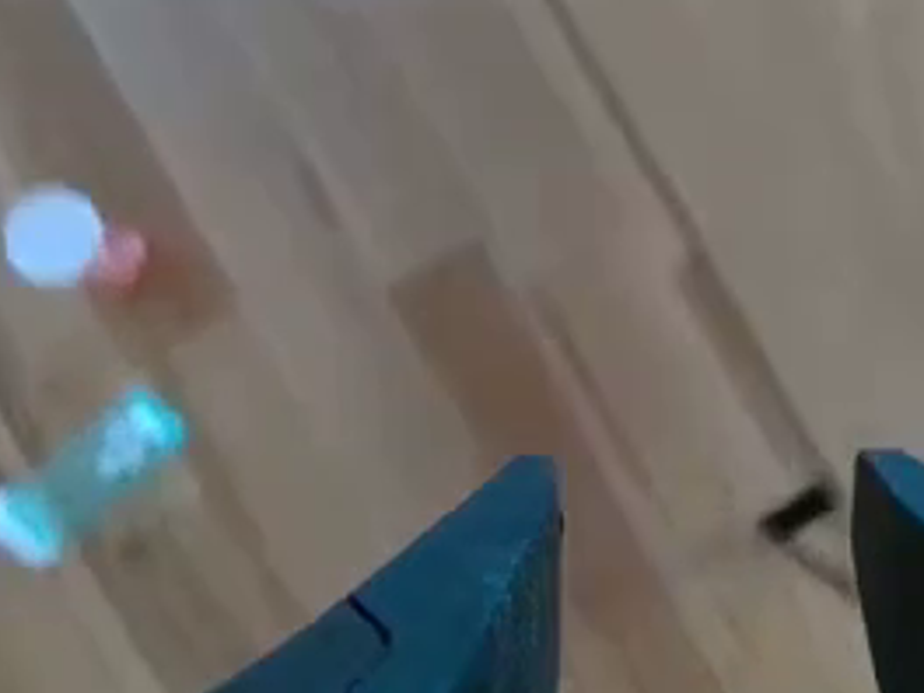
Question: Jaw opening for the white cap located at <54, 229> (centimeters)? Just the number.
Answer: 2.9

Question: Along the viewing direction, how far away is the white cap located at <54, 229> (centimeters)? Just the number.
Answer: 32.6

